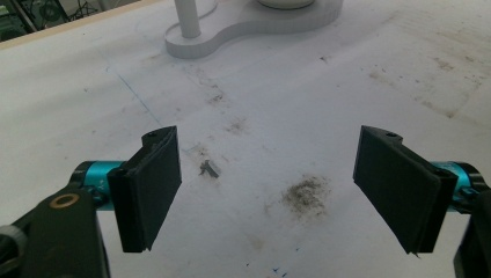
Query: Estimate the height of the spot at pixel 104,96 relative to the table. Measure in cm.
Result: It's 0.0 centimetres up.
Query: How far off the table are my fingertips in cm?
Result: The drop is 5.4 centimetres.
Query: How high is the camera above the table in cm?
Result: The camera is at 14.6 centimetres.
